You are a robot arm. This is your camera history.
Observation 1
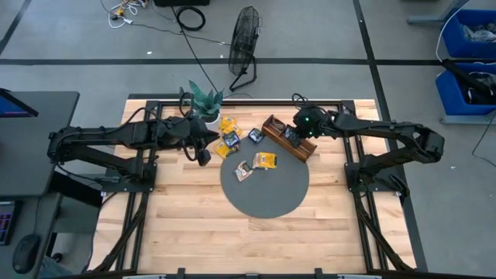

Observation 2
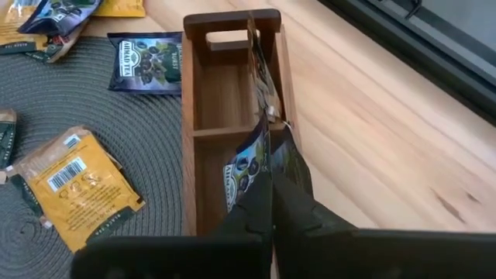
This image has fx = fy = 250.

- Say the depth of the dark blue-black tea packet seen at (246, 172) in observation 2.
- 13.5 cm
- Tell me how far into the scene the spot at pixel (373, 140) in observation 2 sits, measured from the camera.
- 21.2 cm
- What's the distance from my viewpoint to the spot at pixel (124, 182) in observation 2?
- 20.3 cm
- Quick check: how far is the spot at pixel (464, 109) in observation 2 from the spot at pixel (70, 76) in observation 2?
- 36.2 cm
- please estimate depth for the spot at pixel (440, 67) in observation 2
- 21.3 cm
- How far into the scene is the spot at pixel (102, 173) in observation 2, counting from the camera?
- 20.3 cm
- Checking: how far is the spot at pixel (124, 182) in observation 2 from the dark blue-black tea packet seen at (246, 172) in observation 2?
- 12.1 cm
